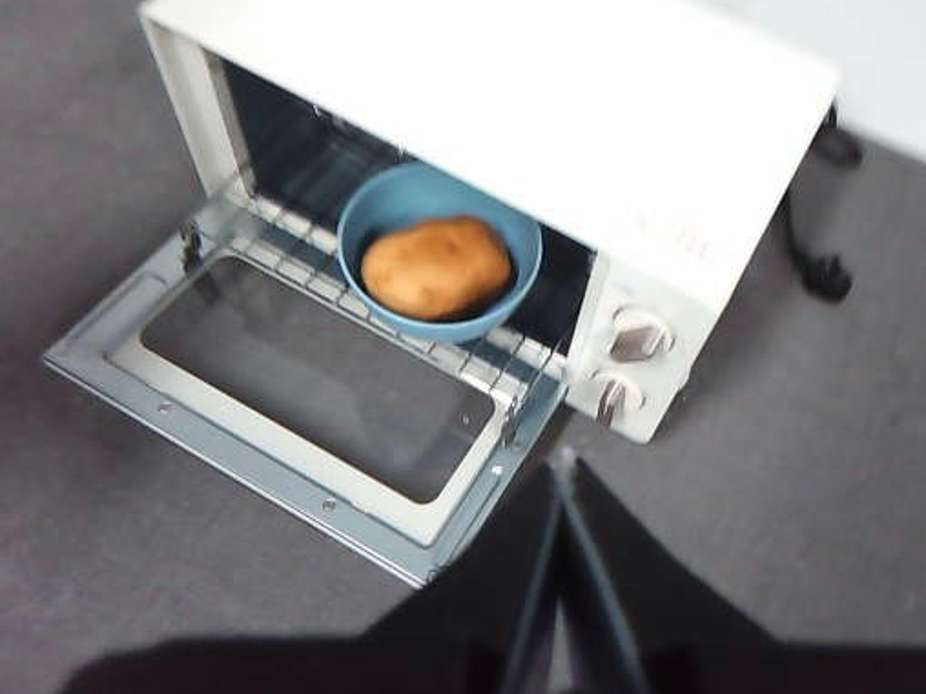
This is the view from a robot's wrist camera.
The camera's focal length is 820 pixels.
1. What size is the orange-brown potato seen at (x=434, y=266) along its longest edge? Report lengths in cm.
approximately 8.5 cm
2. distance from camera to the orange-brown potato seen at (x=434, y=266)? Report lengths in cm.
approximately 47.0 cm
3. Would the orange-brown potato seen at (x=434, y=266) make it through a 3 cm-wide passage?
no
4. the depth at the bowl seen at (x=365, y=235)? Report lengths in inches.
approximately 19.9 in
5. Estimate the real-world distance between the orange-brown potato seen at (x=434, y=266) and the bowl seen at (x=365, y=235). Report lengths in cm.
approximately 6.4 cm
